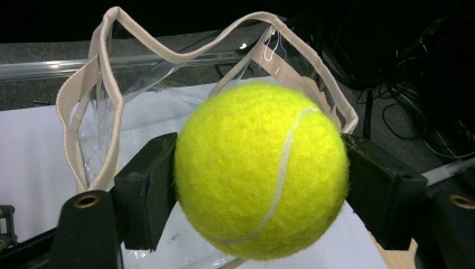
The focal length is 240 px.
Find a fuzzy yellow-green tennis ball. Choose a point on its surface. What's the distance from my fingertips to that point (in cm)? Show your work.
Where the fingertips would meet: pixel (256, 148), depth ≈ 11.2 cm
Fuzzy yellow-green tennis ball: pixel (261, 170), depth ≈ 6.9 cm
Forward = object depth − fingertip depth = 6.9 − 11.2 = -4.3 cm
Right of the fingertips ≈ -0.2 cm
Down from the fingertips ≈ 0.4 cm
Straight-line distance = √(forward² + right² + down²) = √((-4.3)² + (-0.2)² + 0.4²) = 4.3 cm
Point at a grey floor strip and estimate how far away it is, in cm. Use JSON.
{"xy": [50, 53], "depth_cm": 110.0}
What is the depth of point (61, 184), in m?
0.299
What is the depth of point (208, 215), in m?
0.076
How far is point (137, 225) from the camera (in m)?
0.069
